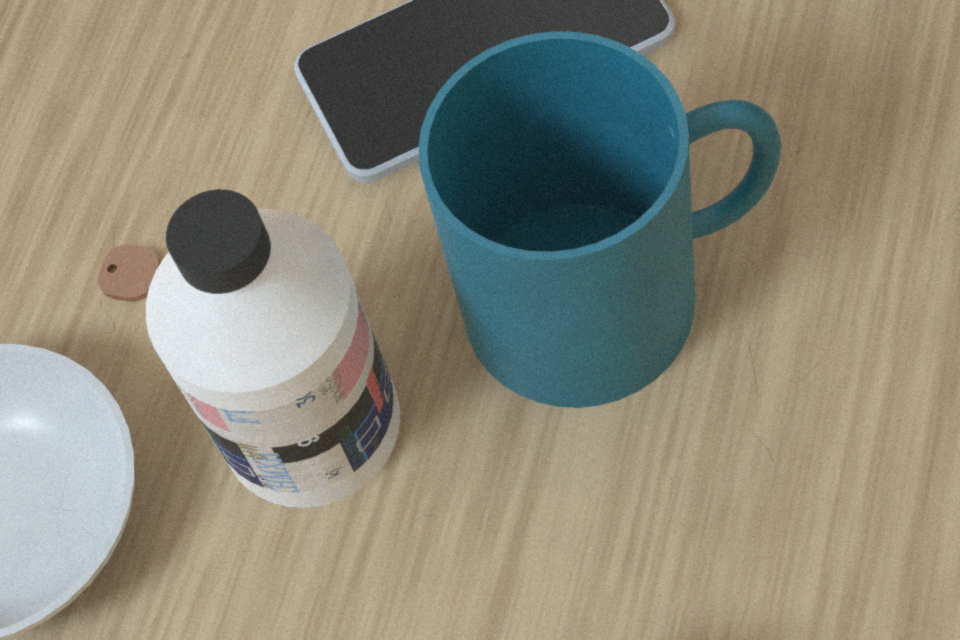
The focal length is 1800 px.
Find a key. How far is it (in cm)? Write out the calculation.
Location: (128, 272)
Opposite edges: (116, 299), (138, 246)
Span in the image = sqrt((138 - 116)^2 + (299 - 246)^2) = 57 px
True span ≈ 2.4 cm
Distance from the camera = focal length * true span / span in the image = 1800 * 2.4 / 57 = 75.8 cm
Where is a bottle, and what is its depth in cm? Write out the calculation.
Location: (272, 349)
Opposite edges: (186, 398), (357, 292)
Span in the image = sqrt((357 - 186)^2 + (398 - 292)^2) = 201 px
True span ≈ 6.6 cm
Distance from the camera = focal length * true span / span in the image = 1800 * 6.6 / 201 = 59.1 cm
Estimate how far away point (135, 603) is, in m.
0.651
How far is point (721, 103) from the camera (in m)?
0.604
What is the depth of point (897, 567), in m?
0.622
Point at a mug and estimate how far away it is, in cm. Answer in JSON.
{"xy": [569, 183], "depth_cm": 68.7}
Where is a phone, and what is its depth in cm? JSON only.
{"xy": [419, 52], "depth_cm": 73.9}
